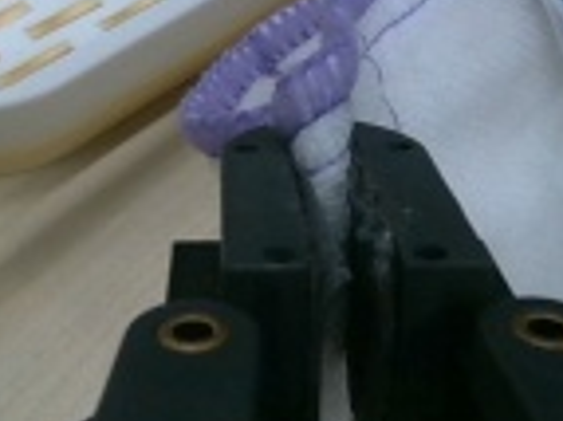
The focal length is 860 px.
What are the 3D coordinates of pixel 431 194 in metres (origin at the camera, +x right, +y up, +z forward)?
(0.015, 0.002, 0.085)

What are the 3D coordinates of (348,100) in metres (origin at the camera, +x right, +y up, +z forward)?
(0.008, 0.013, 0.101)

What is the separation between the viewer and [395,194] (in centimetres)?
8.5

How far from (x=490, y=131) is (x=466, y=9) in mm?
17

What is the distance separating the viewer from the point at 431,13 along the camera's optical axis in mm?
110

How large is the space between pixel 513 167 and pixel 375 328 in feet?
0.159

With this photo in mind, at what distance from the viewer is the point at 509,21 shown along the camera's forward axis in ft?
0.386

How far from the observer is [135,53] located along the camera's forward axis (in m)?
0.193

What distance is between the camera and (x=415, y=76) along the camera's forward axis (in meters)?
0.108

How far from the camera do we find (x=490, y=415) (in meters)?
0.067

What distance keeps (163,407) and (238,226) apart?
24 mm

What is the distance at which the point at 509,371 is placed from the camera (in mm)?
64

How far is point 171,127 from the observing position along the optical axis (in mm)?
209

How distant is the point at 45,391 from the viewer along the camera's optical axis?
0.553ft

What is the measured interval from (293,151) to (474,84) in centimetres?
3.1

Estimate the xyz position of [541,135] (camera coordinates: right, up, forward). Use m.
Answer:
(0.037, 0.011, 0.124)

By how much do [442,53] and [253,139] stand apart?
3.0 centimetres
